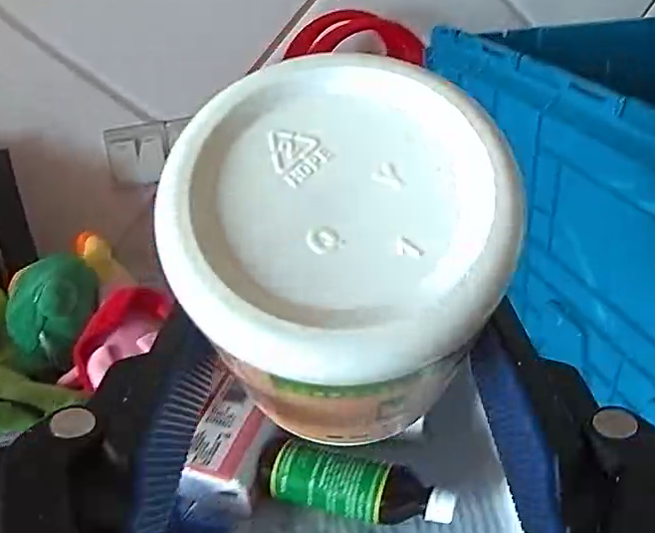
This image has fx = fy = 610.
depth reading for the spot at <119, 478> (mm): 75
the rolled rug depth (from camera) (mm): no rolled rug in view
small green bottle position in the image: <349, 482>
